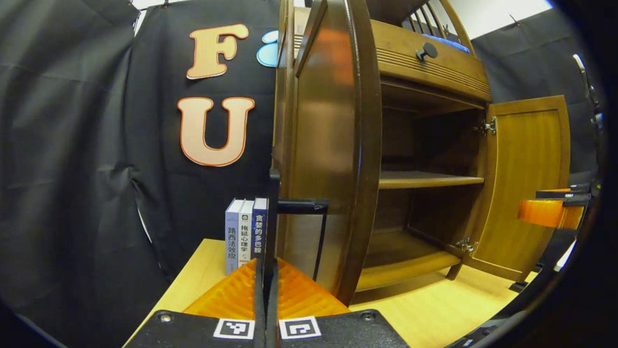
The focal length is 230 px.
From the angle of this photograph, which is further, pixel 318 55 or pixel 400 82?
pixel 400 82

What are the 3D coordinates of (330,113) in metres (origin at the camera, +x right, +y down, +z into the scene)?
(0.022, -0.065, 0.209)

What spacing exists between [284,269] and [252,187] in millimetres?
792

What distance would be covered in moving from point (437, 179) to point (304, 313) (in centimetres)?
49.6

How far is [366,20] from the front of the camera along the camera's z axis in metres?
0.138

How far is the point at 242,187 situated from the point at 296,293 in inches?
32.51

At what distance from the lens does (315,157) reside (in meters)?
0.259

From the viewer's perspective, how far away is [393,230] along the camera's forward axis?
0.856m

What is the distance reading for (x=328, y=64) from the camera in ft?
0.676

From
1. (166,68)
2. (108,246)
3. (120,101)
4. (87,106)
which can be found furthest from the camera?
(166,68)

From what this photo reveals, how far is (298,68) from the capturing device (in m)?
0.329

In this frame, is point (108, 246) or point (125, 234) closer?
point (108, 246)

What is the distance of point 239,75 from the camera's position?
80.0 centimetres

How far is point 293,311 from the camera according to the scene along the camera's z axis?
0.084 meters

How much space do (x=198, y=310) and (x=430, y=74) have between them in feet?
1.802

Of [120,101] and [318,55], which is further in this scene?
[120,101]

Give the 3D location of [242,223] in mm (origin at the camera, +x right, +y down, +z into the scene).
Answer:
(-171, 152, 566)

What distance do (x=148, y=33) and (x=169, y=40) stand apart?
0.520 ft

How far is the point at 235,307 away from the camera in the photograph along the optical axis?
8.2 cm

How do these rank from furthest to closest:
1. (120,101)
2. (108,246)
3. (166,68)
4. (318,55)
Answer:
1. (166,68)
2. (120,101)
3. (108,246)
4. (318,55)

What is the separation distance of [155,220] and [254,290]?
3.305ft

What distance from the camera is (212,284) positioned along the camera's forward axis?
514 mm

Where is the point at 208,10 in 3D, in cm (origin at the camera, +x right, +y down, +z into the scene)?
(-45.2, -91.1, 73.4)
